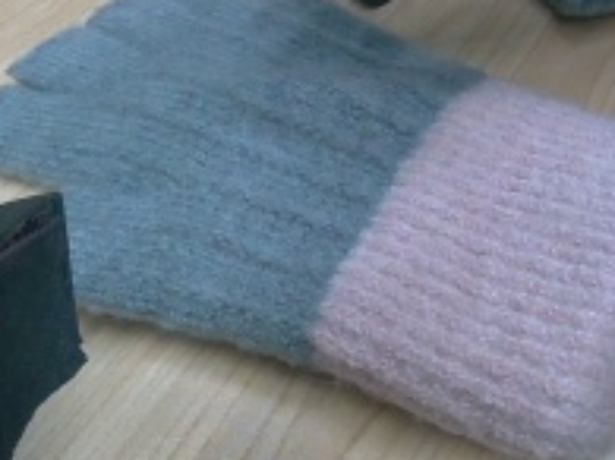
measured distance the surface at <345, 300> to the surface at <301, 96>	2.4 inches
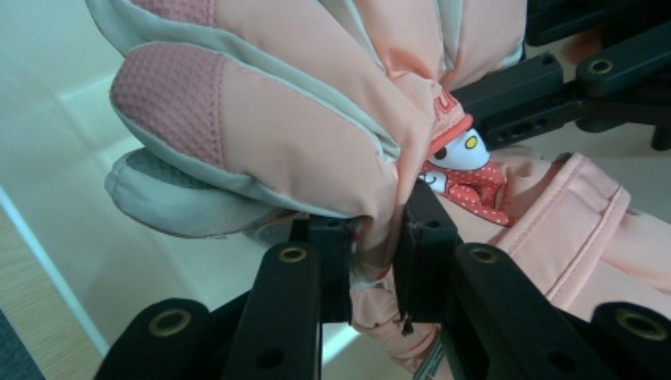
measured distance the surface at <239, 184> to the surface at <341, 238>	1.1 inches
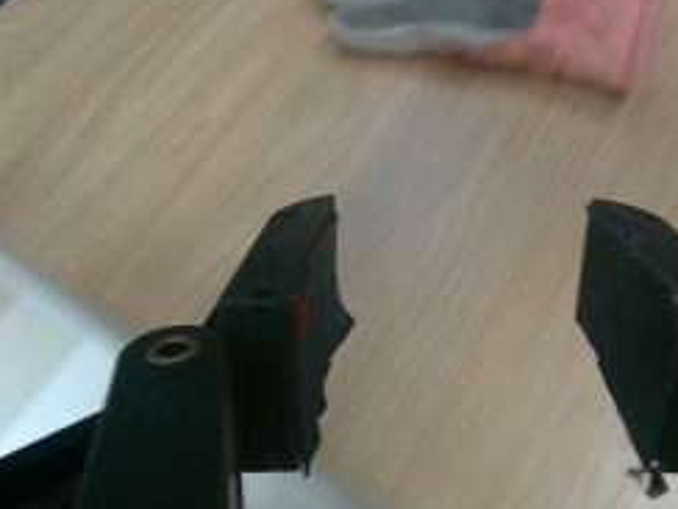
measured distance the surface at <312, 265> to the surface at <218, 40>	13.5 inches
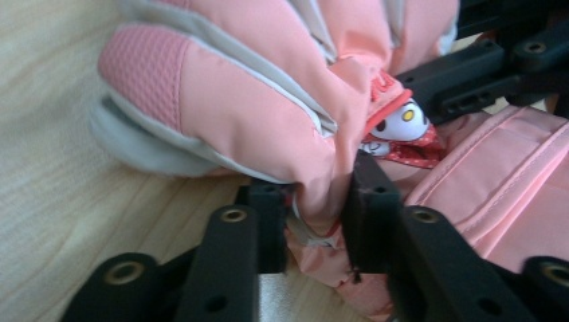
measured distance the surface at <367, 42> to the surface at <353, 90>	0.9 inches
